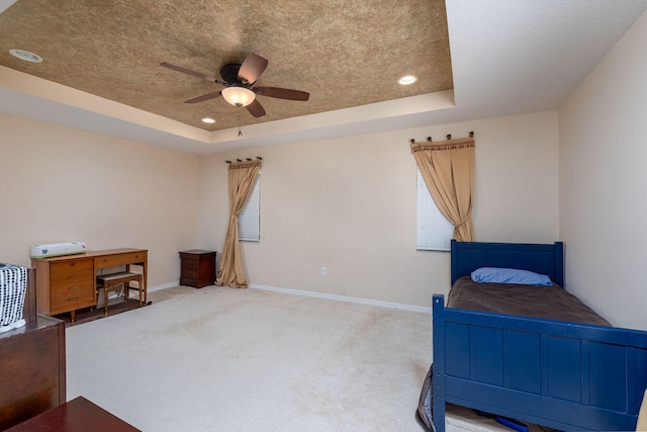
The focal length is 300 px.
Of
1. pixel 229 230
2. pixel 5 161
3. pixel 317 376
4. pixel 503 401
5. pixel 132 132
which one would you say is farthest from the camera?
pixel 229 230

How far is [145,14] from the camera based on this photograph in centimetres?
203

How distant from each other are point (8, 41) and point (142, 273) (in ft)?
9.92

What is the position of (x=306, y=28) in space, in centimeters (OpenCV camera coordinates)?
(-12, -138, 219)

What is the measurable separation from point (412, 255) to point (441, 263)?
14.3 inches

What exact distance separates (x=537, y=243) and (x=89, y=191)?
575 cm

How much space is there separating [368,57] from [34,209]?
13.9 feet

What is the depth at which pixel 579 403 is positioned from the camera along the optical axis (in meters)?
1.42

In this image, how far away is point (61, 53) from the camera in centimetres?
250

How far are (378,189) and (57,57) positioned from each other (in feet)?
11.9

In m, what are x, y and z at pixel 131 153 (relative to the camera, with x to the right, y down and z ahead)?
(-3.00, -0.98, 4.64)

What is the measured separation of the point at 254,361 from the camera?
2545 mm

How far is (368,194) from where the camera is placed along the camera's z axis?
426cm

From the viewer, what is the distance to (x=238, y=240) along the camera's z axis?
5250mm

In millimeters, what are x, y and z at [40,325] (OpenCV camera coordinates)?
(-1277, 493, 1341)

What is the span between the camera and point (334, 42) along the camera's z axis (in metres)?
2.37

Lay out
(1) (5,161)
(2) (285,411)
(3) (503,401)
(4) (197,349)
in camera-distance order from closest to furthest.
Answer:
(3) (503,401) < (2) (285,411) < (4) (197,349) < (1) (5,161)

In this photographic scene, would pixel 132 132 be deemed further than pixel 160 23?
Yes

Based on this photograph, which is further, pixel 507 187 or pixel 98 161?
pixel 98 161

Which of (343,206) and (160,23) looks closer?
(160,23)

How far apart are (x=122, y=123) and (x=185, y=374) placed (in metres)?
3.17

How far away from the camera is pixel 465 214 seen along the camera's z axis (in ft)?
11.8

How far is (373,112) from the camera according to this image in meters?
3.63
